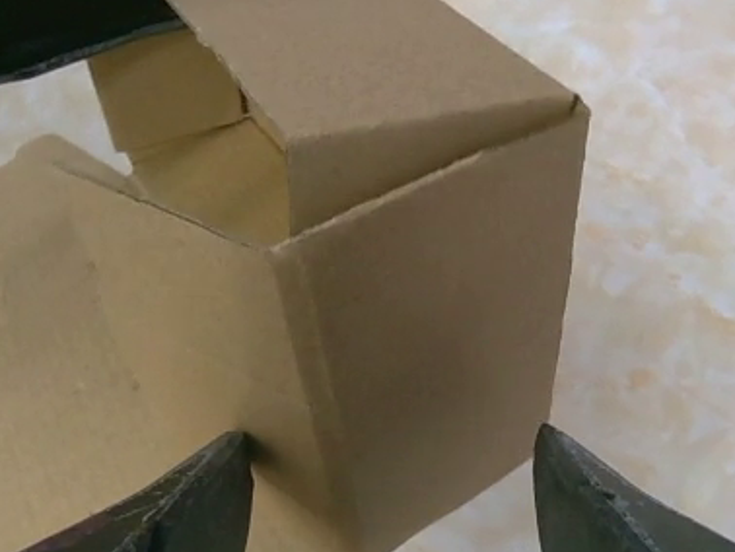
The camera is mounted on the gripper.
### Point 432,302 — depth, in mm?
121 millimetres

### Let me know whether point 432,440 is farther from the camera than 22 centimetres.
no

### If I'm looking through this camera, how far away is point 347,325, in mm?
113 millimetres

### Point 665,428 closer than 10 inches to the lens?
no

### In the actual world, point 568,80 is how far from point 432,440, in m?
0.373 metres

